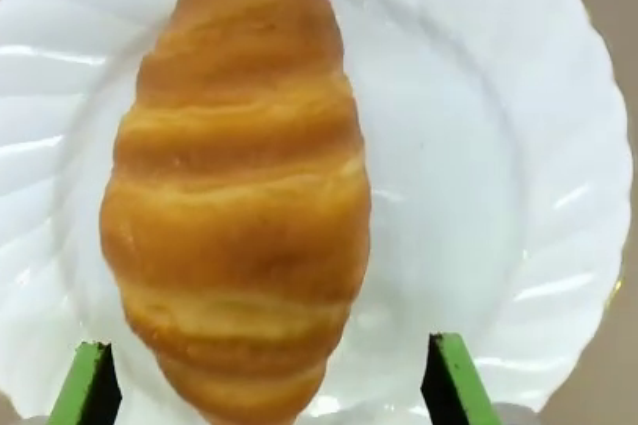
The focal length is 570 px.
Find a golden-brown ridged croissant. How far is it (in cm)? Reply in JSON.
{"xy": [240, 171], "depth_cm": 12.5}
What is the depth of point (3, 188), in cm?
15.7
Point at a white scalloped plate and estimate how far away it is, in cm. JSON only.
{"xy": [494, 124], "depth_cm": 15.3}
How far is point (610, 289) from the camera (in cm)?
16.3
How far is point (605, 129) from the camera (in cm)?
14.9
